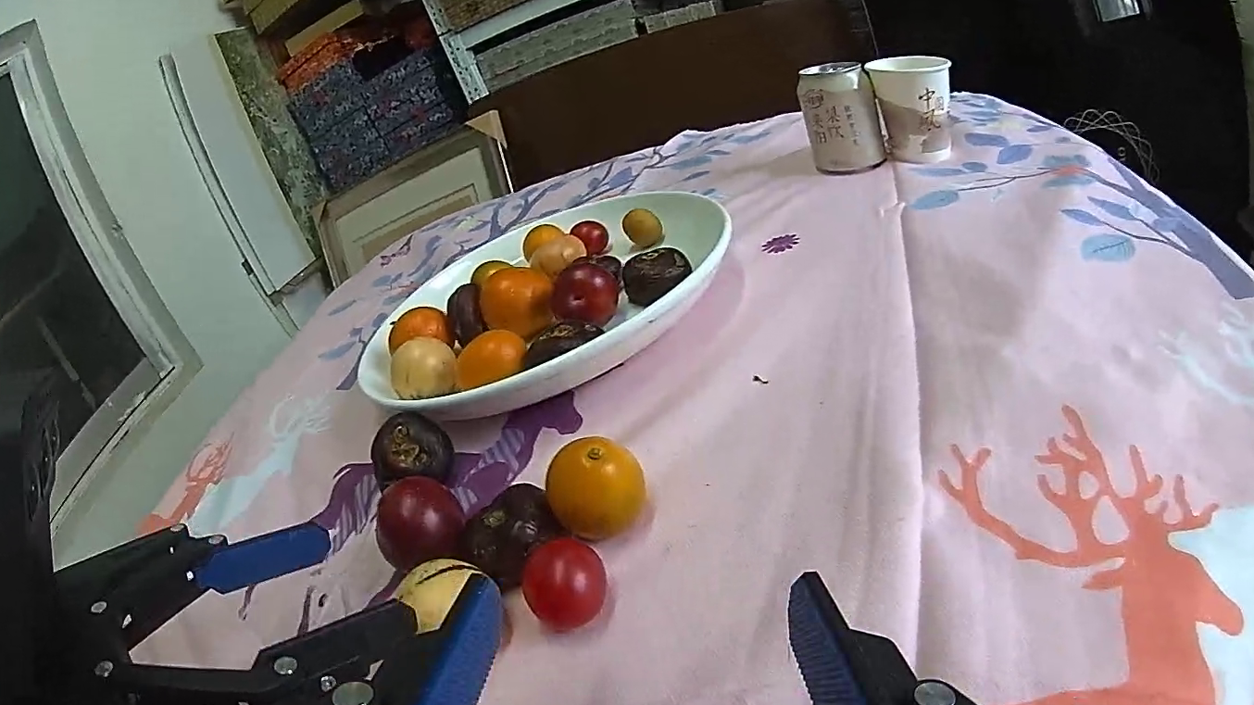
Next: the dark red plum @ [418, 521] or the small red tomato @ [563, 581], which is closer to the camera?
the small red tomato
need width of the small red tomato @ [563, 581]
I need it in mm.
28 mm
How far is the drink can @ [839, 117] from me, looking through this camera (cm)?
38.8 cm
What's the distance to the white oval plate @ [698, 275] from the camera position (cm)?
27.3 cm
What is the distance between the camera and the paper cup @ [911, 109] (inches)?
14.2 in
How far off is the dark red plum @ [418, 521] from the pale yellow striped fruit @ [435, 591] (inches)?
1.8 in
